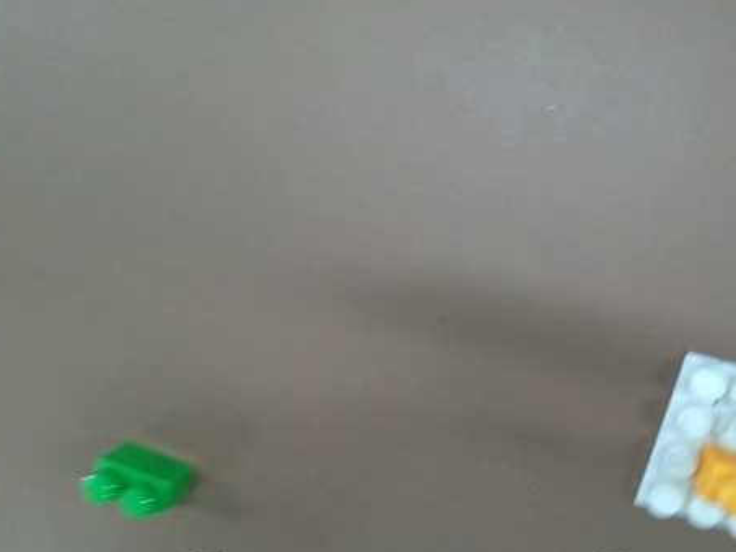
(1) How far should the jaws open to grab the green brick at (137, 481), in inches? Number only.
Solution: 2.9
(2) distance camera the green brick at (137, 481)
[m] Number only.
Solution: 0.504
